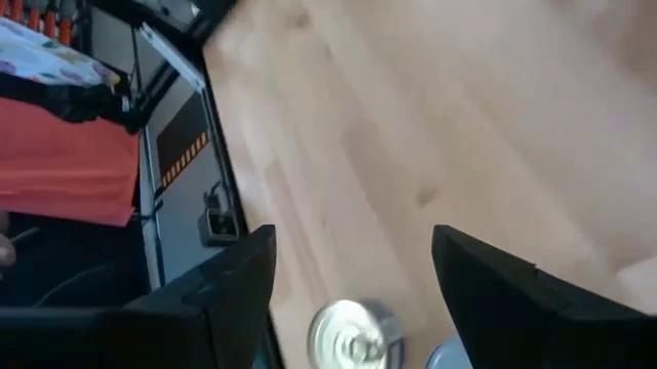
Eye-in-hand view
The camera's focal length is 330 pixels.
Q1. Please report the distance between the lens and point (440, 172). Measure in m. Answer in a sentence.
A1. Point (440, 172) sits about 0.329 m away.

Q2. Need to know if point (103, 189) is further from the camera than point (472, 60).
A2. yes

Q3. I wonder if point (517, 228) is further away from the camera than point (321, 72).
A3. no

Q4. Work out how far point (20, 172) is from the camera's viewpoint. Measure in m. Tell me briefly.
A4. 1.959 m, roughly.

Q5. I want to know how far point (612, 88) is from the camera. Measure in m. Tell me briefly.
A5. About 0.255 m from the camera.

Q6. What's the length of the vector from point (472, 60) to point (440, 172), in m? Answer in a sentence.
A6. My estimate is 0.116 m.

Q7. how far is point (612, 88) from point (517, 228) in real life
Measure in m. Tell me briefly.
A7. Straight line: 0.128 m.

